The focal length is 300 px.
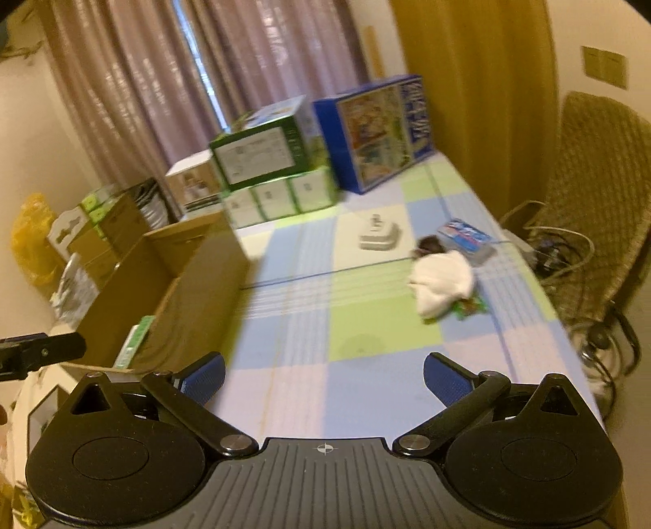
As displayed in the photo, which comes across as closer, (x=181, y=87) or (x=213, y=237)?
(x=213, y=237)

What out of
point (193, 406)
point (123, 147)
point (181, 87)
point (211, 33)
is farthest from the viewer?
point (123, 147)

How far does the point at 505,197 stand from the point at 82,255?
177.0cm

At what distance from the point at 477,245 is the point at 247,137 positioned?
1.588ft

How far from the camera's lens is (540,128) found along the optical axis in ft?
2.301

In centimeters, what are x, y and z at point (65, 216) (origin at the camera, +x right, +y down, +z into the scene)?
(-143.6, -36.4, 120.6)

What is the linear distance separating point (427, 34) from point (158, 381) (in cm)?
88.3

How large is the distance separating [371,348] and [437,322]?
9.3cm

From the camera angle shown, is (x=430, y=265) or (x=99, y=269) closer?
(x=430, y=265)

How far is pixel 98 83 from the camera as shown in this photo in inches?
46.24

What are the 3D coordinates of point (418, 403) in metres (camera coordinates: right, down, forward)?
(0.104, 0.134, 0.307)

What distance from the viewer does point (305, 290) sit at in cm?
50.0

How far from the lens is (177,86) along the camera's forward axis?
1.283m

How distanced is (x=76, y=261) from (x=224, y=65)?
3.909ft

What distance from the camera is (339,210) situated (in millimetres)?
651

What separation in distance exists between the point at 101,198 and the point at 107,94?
719 mm

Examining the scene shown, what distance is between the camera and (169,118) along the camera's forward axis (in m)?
1.409

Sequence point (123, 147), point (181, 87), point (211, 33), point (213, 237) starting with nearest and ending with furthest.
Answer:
point (213, 237) < point (211, 33) < point (181, 87) < point (123, 147)

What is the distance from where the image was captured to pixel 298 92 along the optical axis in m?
1.338

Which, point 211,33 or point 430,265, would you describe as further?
point 211,33

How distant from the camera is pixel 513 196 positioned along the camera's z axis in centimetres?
86.9

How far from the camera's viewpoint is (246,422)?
345 millimetres

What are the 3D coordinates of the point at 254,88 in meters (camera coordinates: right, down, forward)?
(-0.367, -1.013, 1.340)
